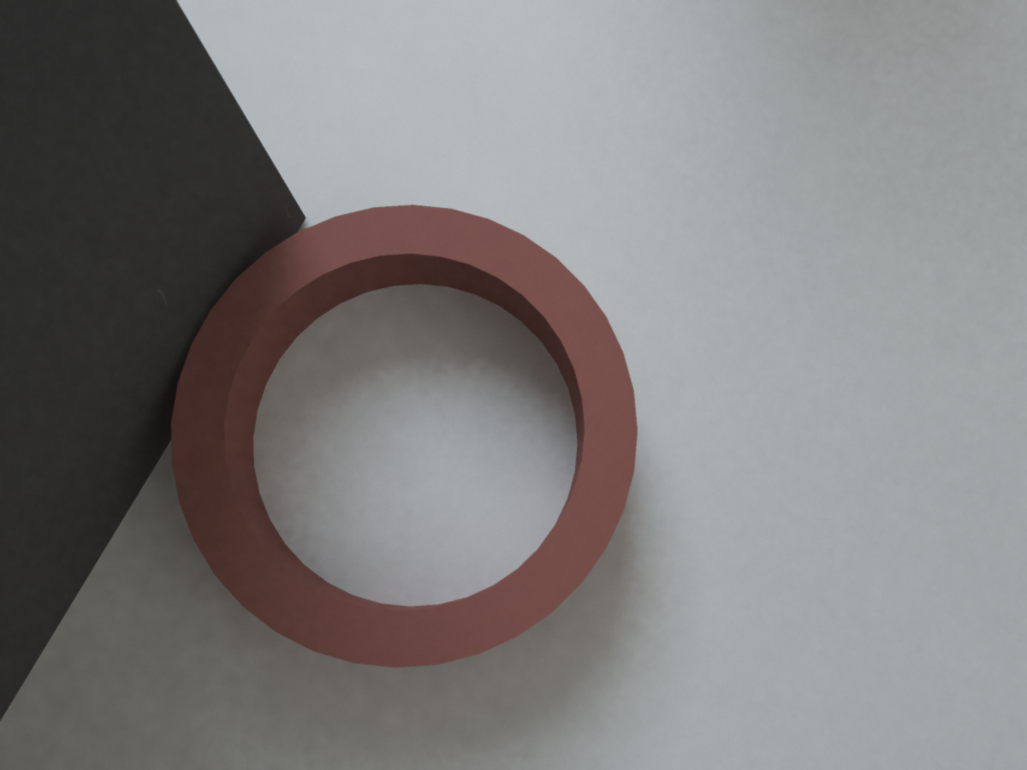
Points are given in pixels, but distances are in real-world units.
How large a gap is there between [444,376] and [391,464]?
24mm

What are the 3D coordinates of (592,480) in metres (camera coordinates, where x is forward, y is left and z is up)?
(0.208, -0.017, -0.020)

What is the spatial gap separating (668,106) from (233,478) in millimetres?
138

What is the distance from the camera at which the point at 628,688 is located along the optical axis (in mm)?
224

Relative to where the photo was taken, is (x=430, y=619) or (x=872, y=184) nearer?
(x=430, y=619)

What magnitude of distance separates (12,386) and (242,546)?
0.061 m

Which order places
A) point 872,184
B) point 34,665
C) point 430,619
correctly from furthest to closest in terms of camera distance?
point 872,184 → point 34,665 → point 430,619

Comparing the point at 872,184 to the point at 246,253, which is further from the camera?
the point at 872,184

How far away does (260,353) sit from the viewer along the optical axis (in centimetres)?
22.2

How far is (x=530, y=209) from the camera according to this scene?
0.800 ft

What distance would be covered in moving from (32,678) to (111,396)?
76mm

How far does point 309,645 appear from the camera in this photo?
0.202m

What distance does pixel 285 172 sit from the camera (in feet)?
0.805

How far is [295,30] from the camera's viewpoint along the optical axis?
252mm

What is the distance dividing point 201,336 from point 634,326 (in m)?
0.099

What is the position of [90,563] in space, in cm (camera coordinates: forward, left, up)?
(22.5, 9.6, -4.0)

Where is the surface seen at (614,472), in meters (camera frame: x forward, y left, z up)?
(0.208, -0.021, -0.018)

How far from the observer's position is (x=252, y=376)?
0.735 ft

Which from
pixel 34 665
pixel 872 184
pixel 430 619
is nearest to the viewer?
pixel 430 619

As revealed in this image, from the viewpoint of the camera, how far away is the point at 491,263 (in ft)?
0.710

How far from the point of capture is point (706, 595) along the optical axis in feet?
0.746

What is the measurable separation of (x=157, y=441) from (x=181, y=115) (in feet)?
0.286
